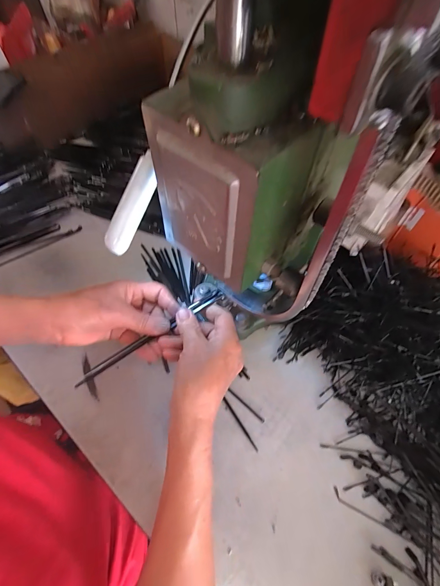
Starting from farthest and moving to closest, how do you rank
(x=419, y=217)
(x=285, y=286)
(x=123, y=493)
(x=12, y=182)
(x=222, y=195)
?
(x=12, y=182), (x=419, y=217), (x=123, y=493), (x=285, y=286), (x=222, y=195)

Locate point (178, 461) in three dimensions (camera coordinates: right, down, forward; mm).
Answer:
(-33, 135, 231)

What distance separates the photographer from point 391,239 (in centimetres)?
42.6

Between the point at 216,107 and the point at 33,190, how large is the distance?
0.49m

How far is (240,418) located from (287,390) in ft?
0.22

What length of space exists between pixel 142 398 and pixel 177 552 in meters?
0.16

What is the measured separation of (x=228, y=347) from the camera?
28.0 cm

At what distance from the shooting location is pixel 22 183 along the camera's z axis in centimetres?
49.9

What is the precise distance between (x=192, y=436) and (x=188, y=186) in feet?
0.62

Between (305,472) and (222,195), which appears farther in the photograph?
(305,472)

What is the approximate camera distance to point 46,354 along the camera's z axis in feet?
1.18

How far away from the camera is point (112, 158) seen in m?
0.52

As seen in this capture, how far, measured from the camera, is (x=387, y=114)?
0.343 feet

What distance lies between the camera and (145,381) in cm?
34.9

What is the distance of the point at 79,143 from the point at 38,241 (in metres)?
0.26

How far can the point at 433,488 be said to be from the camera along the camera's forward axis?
0.28m

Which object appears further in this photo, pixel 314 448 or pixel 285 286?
pixel 314 448

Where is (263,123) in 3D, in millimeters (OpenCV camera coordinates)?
(23, -89, 152)

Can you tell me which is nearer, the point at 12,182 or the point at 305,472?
the point at 305,472

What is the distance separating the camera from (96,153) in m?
0.56

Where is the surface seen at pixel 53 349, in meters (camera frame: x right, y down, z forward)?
(-0.208, 0.070, 0.361)

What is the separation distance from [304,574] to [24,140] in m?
0.73

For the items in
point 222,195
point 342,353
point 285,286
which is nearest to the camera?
point 222,195
